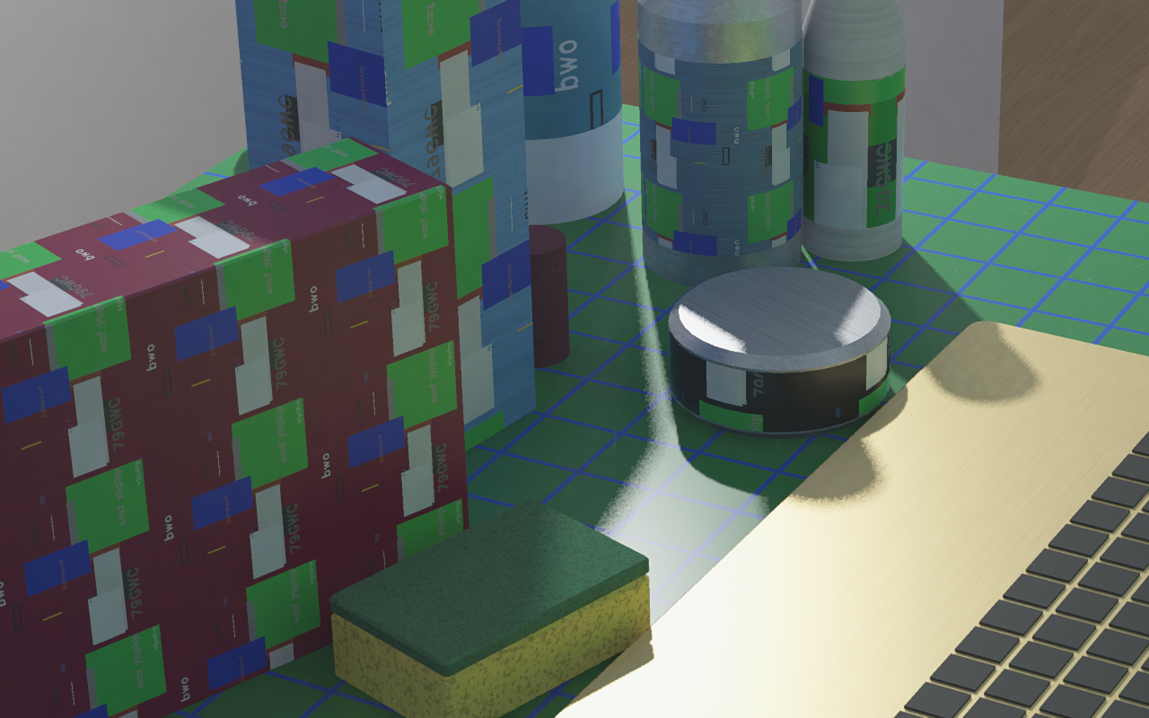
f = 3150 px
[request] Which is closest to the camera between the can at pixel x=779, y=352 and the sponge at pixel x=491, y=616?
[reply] In the comparison between the can at pixel x=779, y=352 and the sponge at pixel x=491, y=616, the closer to the camera is the sponge.
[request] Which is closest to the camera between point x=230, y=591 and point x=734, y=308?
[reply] In the comparison between point x=230, y=591 and point x=734, y=308, the closer to the camera is point x=230, y=591.
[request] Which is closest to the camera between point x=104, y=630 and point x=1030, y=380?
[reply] In the comparison between point x=104, y=630 and point x=1030, y=380, the closer to the camera is point x=104, y=630.
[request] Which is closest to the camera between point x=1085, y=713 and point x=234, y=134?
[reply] In the comparison between point x=1085, y=713 and point x=234, y=134, the closer to the camera is point x=1085, y=713.
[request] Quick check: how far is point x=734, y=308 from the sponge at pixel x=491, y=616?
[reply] The distance from point x=734, y=308 to the sponge at pixel x=491, y=616 is 23.1 cm.
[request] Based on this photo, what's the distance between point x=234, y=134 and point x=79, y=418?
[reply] Point x=79, y=418 lies at a distance from point x=234, y=134 of about 182.1 cm.
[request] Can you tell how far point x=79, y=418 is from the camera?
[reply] The camera depth at point x=79, y=418 is 96.3 cm.
